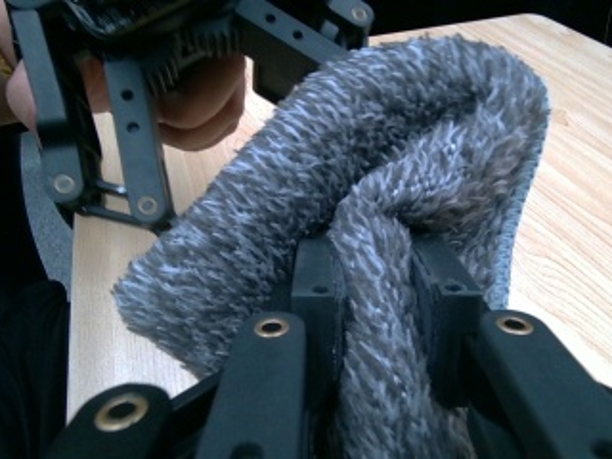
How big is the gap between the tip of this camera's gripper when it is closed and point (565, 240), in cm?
22.2

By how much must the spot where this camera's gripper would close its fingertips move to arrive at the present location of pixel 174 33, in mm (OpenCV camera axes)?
(-55, -68, 16)

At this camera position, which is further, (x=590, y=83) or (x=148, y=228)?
(x=590, y=83)

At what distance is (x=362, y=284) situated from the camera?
0.254 ft

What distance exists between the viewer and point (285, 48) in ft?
0.44

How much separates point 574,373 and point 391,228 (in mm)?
40

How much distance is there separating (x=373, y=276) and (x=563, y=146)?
1.137 ft

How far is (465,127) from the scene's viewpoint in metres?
0.09

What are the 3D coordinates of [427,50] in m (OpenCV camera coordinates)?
(0.026, -0.038, 0.086)

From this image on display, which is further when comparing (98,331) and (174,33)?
(98,331)

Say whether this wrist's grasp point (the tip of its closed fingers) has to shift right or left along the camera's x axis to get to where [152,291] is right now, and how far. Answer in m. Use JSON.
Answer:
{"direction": "left", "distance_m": 0.044}

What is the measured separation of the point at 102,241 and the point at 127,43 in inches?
7.49

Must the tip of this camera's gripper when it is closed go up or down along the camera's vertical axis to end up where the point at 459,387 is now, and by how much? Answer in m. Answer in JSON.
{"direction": "down", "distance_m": 0.020}

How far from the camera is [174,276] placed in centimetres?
7.8

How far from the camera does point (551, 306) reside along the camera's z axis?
9.13 inches

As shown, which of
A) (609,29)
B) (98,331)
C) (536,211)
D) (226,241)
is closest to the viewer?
(226,241)

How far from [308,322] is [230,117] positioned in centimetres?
13.9

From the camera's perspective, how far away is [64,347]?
30.4cm

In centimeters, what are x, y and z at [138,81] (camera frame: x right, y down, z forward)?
(-4.7, -4.2, 11.9)

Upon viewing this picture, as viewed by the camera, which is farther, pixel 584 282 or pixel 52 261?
pixel 52 261

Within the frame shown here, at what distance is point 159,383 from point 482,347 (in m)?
0.19

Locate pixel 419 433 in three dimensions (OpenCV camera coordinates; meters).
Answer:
(0.019, 0.034, 0.067)

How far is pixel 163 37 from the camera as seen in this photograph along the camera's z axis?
0.13m

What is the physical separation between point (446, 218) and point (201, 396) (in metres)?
0.06

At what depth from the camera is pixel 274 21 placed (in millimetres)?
132

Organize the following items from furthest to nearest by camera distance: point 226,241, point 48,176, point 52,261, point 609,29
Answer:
1. point 609,29
2. point 52,261
3. point 48,176
4. point 226,241

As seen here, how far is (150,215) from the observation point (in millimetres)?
116
